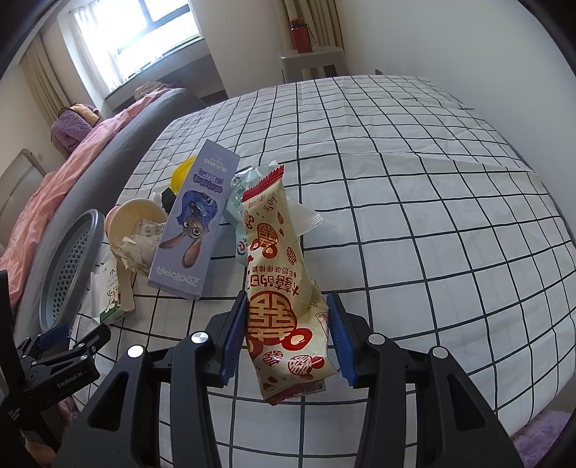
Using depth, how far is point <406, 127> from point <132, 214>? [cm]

about 35.9 cm

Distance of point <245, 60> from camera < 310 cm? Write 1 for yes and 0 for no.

1

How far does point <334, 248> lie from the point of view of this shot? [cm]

about 17.3 cm

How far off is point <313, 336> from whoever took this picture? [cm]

about 9.2 cm

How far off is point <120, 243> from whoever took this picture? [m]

about 0.163 m

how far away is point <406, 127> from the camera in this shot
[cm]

about 25.4 cm

